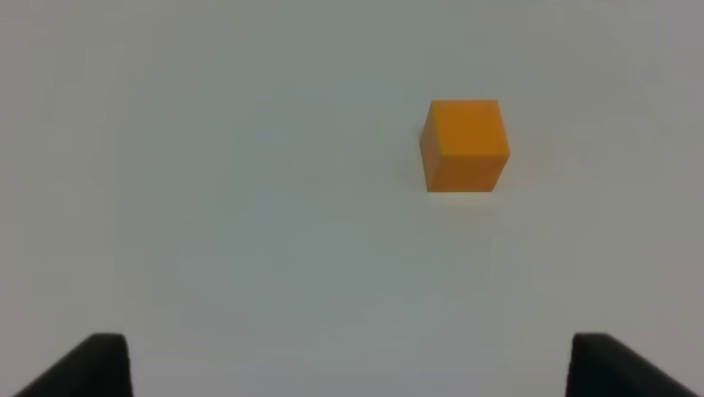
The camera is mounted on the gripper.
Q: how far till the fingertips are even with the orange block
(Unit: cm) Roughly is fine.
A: 27 centimeters
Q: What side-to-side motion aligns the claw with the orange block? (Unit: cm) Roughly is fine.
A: right: 7 centimeters
